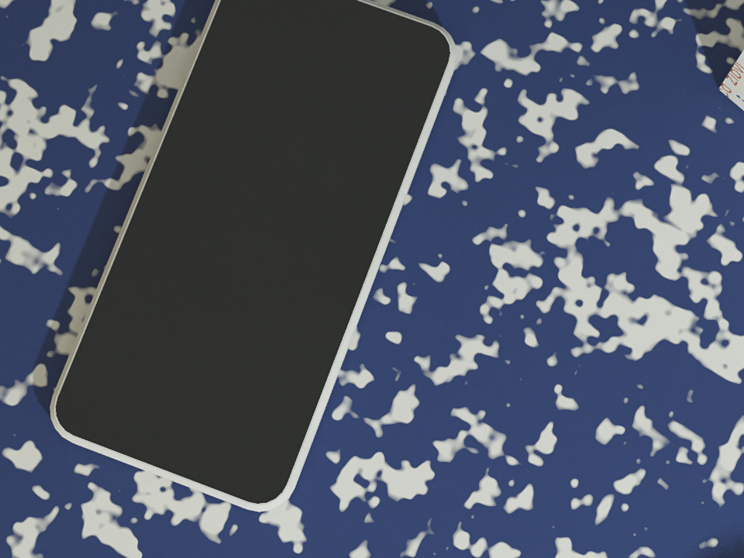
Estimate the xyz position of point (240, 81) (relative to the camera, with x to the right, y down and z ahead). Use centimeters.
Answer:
(-4.0, -6.0, 50.1)

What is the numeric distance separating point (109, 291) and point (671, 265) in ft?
0.549

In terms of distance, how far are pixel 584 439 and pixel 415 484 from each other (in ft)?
0.170

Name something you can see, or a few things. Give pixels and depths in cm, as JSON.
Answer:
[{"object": "phone", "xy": [254, 243], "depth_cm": 49.2}]

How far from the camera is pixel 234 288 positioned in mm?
489

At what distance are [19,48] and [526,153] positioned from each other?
0.159 m

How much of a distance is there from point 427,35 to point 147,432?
0.477 feet

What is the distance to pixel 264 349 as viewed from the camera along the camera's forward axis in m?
0.486

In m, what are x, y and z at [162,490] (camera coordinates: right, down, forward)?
(-0.061, 0.062, 0.487)

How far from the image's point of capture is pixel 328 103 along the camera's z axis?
0.499 metres

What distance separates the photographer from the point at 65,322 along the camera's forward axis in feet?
1.629

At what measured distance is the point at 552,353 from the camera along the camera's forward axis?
49.3cm

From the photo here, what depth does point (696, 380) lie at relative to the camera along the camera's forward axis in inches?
19.32

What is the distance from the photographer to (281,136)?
498 mm

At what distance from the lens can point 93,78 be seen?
510 millimetres
